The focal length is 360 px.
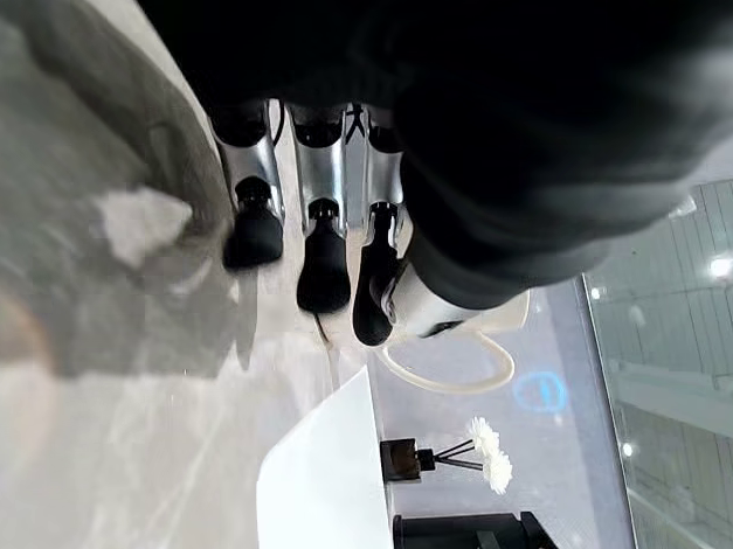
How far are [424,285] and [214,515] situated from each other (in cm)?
8.7

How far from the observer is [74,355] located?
0.065m

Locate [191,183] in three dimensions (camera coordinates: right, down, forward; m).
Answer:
(-0.052, -0.027, 0.111)

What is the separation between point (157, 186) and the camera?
3.71 inches

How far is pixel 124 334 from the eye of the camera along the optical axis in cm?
7.9

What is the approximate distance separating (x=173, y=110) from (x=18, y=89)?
47 millimetres

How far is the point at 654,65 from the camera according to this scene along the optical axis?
0.038 m

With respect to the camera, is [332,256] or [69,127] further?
[332,256]

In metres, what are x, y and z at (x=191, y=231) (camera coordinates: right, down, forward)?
(-0.052, -0.012, 0.109)

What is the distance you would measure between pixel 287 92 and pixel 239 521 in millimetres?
117

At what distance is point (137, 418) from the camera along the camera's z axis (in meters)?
0.080

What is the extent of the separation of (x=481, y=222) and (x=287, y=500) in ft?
0.451

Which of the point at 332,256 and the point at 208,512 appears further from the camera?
the point at 332,256

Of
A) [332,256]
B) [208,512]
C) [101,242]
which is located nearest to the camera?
[101,242]

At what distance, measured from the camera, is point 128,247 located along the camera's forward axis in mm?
83

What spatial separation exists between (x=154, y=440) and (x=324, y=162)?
0.102m

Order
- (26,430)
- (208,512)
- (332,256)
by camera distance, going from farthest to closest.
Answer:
(332,256)
(208,512)
(26,430)

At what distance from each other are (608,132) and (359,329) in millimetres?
94

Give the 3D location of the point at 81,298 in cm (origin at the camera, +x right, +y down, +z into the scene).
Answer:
(-5.2, 0.5, 6.8)

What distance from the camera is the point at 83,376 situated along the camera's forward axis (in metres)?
0.067

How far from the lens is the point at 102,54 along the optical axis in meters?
0.080

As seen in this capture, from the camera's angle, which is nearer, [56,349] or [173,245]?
[56,349]

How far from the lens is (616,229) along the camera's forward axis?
0.056m
